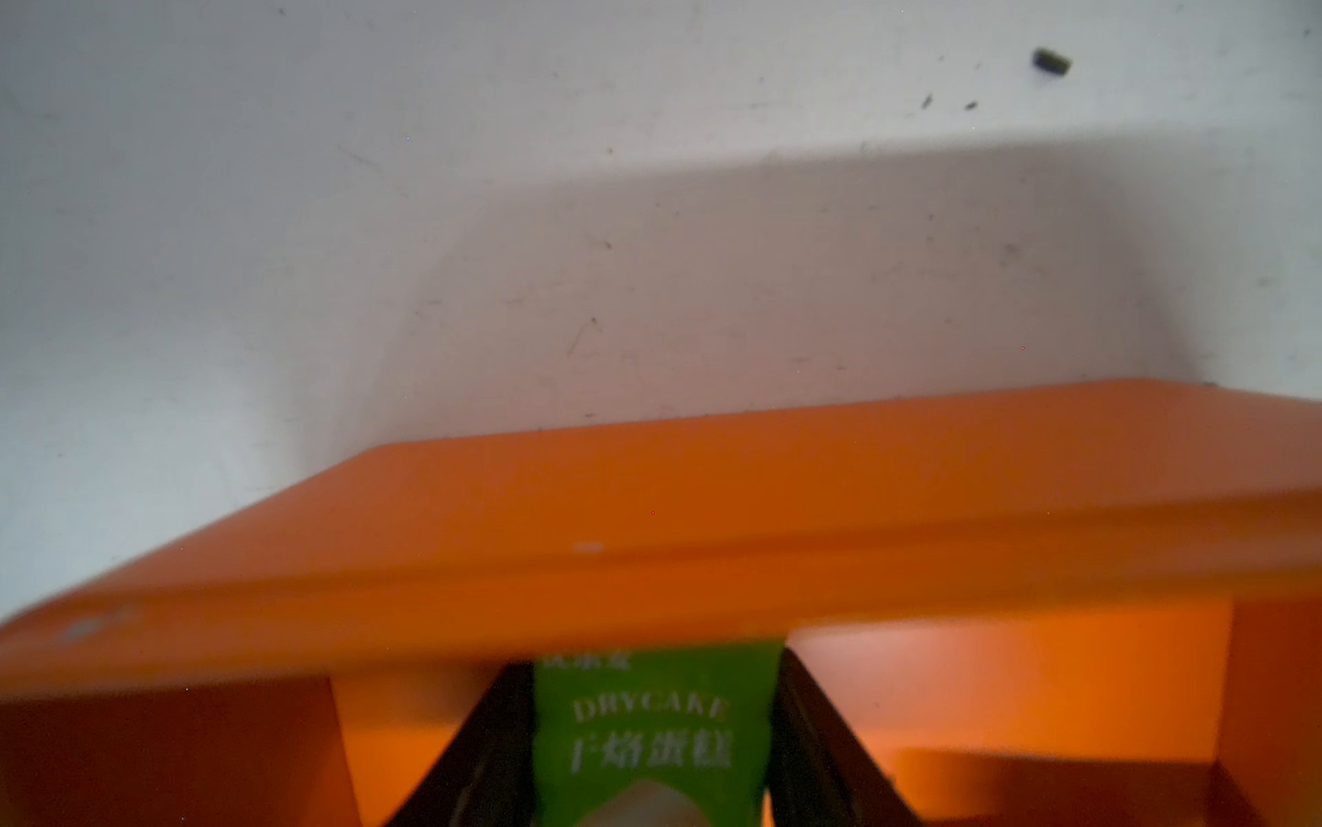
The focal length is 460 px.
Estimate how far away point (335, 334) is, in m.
0.09
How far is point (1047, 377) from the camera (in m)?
0.09
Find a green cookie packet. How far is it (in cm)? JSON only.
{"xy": [654, 725], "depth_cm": 7.0}
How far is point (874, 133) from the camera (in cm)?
8.0
